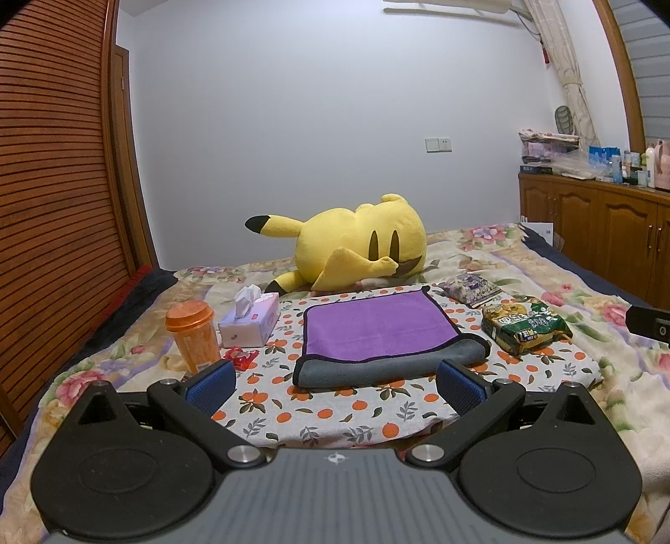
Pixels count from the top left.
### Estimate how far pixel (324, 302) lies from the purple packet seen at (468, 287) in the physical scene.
The direct distance between the purple packet seen at (468, 287) and pixel (324, 302) works out to 35.6cm.

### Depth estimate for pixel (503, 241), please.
In this image, the depth of pixel (503, 241) is roughly 110.2cm.

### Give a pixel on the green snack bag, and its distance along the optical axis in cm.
(523, 324), 47.4cm

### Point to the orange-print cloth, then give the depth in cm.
(335, 410), 41.2cm

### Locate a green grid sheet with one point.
I don't see the green grid sheet anywhere in the frame.

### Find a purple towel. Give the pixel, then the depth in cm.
(379, 327), 62.0cm

